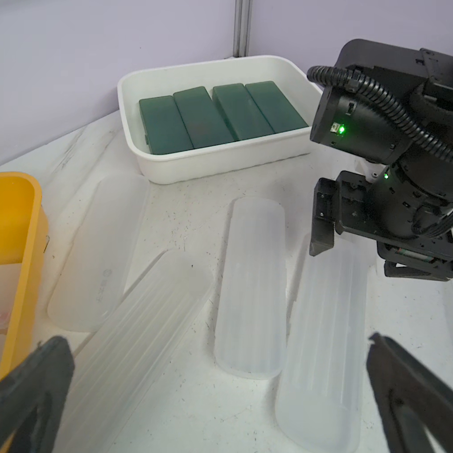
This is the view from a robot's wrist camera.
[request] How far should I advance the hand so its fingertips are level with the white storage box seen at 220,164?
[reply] 36.8 centimetres
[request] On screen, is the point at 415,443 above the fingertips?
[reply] no
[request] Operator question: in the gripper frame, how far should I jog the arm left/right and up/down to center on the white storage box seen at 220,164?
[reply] left: 0.7 centimetres / down: 9.8 centimetres
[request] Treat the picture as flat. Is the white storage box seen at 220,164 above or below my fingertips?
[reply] above
